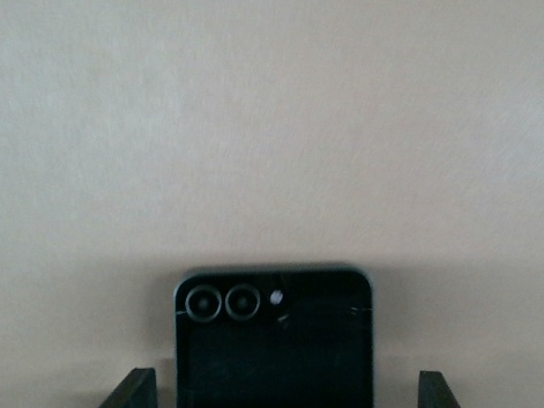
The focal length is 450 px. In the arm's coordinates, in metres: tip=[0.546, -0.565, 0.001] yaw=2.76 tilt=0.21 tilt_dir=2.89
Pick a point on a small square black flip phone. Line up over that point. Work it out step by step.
Small square black flip phone: pixel (275, 381)
Where the gripper would land: (288, 381)
Gap right in the image ≈ -0.005 m
Gap up in the image ≈ 0.001 m
Image right, in the arm's axes = (cos(yaw), sin(yaw)) = (cos(2.76), sin(2.76)) = (-0.928, 0.372)
Image up, in the arm's axes = (-sin(yaw), cos(yaw)) = (-0.372, -0.928)
Move = gap right × image right + gap up × image up = -0.005 × (-0.928, 0.372) + 0.001 × (-0.372, -0.928) = (0.004, -0.003) m
Target = tip + move = (0.546, -0.565) + (0.004, -0.003) = (0.550, -0.568) m
Distance to move = √(0.004² + (-0.003)²) = 0.005 m
Lined up already (within 0.02 m)? 0.005 < 0.02, so yes
